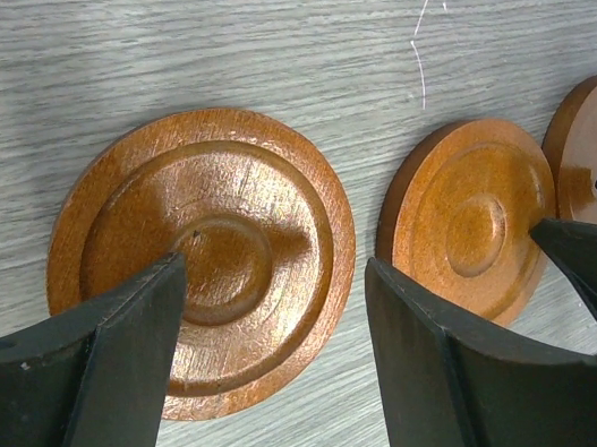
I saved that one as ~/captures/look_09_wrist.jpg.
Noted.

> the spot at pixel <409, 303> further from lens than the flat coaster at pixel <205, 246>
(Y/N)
N
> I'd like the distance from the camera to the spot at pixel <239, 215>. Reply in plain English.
The camera is 0.150m from the spot at pixel <239, 215>.
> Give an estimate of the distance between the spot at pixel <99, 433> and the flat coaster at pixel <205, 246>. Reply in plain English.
Close to 0.074m.
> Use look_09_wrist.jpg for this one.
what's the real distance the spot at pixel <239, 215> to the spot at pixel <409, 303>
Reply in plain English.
Close to 0.070m.
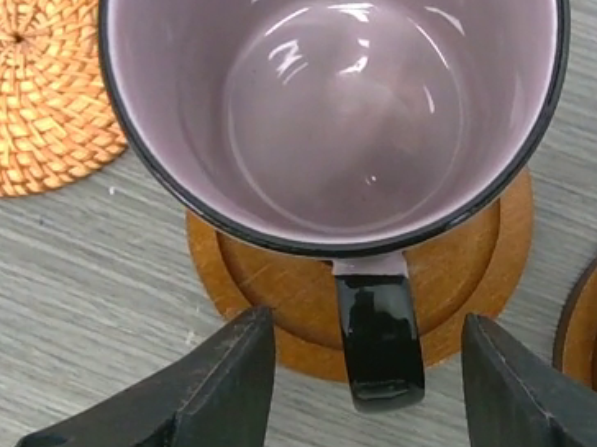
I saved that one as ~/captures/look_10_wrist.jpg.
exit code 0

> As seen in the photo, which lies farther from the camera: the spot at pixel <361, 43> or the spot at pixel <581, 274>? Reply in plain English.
The spot at pixel <581, 274> is the more distant one.
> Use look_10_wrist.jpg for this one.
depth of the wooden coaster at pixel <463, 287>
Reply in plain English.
Close to 0.193m.
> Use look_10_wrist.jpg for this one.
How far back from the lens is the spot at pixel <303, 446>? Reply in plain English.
Close to 0.201m.
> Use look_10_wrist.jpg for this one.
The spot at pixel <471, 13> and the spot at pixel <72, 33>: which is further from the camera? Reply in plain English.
The spot at pixel <72, 33> is deeper.
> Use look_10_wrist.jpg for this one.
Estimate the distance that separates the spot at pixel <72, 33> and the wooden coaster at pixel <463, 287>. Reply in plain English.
Around 0.154m.
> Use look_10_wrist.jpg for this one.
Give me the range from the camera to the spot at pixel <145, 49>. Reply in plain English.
0.134m or so.
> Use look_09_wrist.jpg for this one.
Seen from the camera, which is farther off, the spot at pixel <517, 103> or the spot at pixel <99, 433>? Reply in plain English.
The spot at pixel <517, 103> is further away.
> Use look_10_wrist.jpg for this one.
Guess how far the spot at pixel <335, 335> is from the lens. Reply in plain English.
0.195m or so.
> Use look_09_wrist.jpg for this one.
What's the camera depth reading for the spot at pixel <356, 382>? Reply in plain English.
I'd estimate 0.204m.
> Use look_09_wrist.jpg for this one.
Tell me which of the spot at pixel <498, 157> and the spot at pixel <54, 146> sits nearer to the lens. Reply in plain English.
The spot at pixel <54, 146> is nearer.
